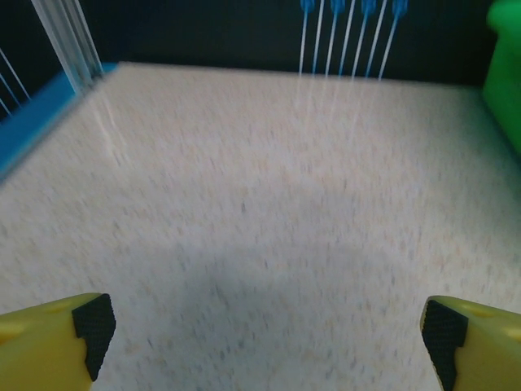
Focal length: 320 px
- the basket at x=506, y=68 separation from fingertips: 38.1 cm
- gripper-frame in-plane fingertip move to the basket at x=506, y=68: 24.9 cm to the right, 4.2 cm up
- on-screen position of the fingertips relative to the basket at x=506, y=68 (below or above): below
